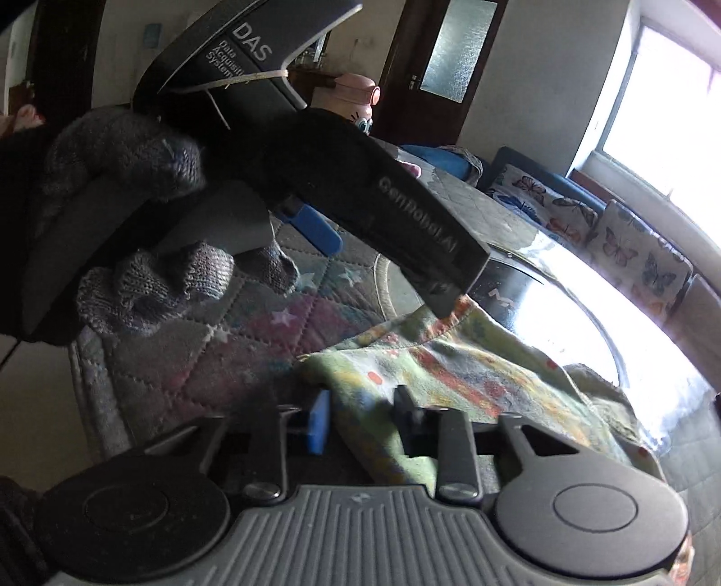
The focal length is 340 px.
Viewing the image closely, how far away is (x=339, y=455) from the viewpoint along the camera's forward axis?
0.498 feet

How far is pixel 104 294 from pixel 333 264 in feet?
0.674

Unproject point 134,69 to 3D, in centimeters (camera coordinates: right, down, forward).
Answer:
(-257.3, -277.0, 238.2)

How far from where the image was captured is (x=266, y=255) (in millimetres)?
149

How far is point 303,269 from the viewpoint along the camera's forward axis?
261mm

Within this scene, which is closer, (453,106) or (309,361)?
(309,361)

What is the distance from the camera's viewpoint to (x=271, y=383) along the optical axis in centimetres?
17.4

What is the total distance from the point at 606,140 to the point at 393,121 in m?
1.783

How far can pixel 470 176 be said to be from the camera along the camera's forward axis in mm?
1614

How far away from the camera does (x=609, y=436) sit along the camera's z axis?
0.178 m

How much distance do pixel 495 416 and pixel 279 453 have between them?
0.142 m

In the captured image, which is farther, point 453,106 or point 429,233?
point 453,106

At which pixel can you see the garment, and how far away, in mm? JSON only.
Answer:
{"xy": [455, 374], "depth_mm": 195}

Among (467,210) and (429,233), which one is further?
(467,210)

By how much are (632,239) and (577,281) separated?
52.93 inches

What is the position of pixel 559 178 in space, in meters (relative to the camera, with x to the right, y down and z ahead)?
(1.114, -0.751, 1.530)

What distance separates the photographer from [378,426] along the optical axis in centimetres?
14.9

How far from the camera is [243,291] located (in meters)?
0.223
